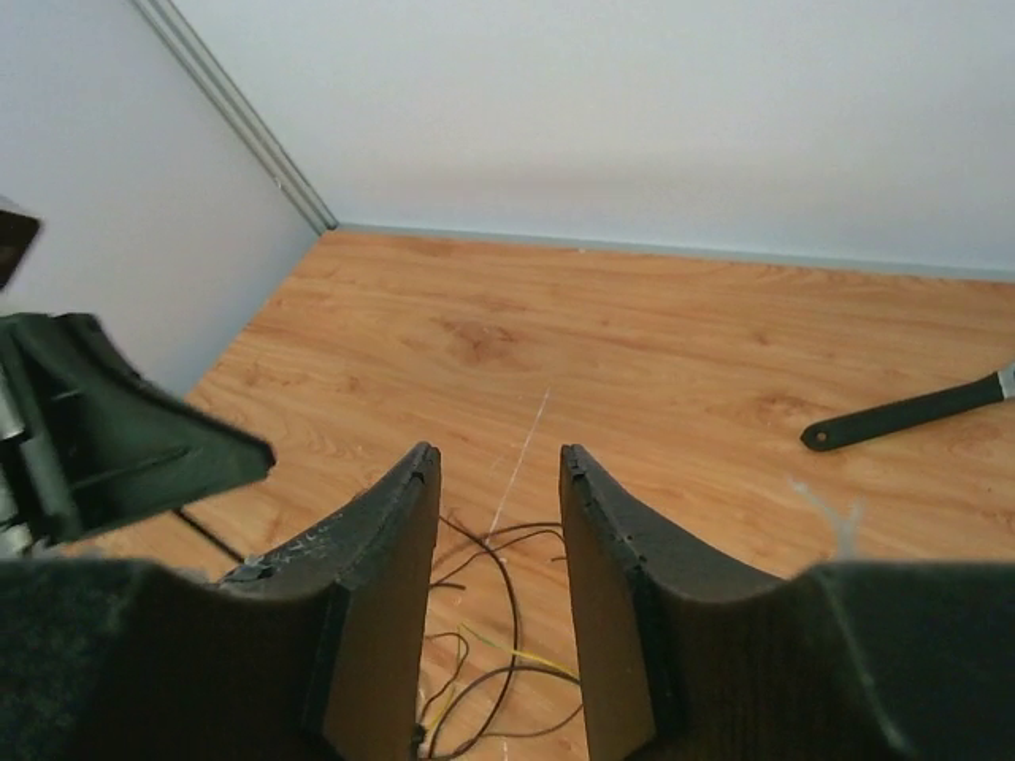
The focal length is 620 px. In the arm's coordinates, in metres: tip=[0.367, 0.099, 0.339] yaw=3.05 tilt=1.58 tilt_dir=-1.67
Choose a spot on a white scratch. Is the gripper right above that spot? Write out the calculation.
White scratch: pixel (541, 411)
Spot straight below the gripper: (697, 732)
Gap right in the picture ~ -0.091 m
Gap up in the picture ~ 0.276 m
Picture right, in the arm's axes = (cos(yaw), sin(yaw)) = (cos(3.05), sin(3.05)) = (-0.996, 0.091)
Picture up, in the arm's axes = (-sin(yaw), cos(yaw)) = (-0.091, -0.996)
Move = gap right * picture right + gap up * picture up = -0.091 * (-0.996, 0.091) + 0.276 * (-0.091, -0.996) = (0.066, -0.283) m
Target = tip + move = (0.367, 0.099) + (0.066, -0.283) = (0.433, -0.184) m
Distance to move = sqrt(0.066**2 + (-0.283)**2) = 0.291 m
Lined up (within 0.02 m)? 0.291 >= 0.02, so no
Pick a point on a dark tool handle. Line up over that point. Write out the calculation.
Dark tool handle: pixel (868, 424)
Spot straight below the gripper: (697, 732)
Gap right in the picture ~ 0.160 m
Gap up in the picture ~ 0.182 m
Picture right, in the arm's axes = (cos(yaw), sin(yaw)) = (cos(3.05), sin(3.05)) = (-0.996, 0.091)
Picture up, in the arm's axes = (-sin(yaw), cos(yaw)) = (-0.091, -0.996)
Move = gap right * picture right + gap up * picture up = 0.160 * (-0.996, 0.091) + 0.182 * (-0.091, -0.996) = (-0.176, -0.167) m
Target = tip + move = (0.367, 0.099) + (-0.176, -0.167) = (0.191, -0.068) m
Distance to move = sqrt((-0.176)**2 + (-0.167)**2) = 0.243 m
Lined up before the move (within 0.02 m)? 0.243 >= 0.02, so no
